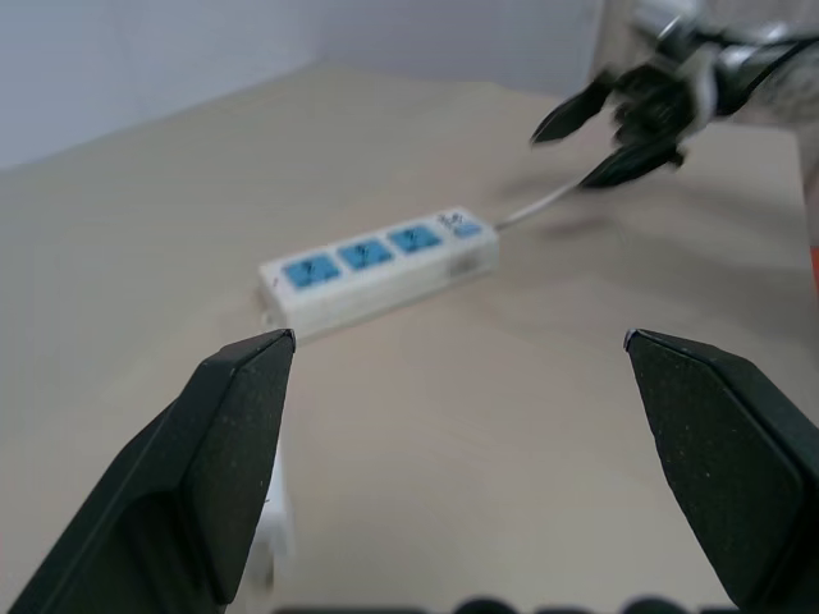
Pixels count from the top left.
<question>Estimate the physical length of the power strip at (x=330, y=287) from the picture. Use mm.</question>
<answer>178 millimeters</answer>
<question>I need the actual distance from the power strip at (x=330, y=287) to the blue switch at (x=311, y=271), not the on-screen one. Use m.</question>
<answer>0.025 meters</answer>
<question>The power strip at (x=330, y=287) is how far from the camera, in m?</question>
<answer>0.339 meters</answer>
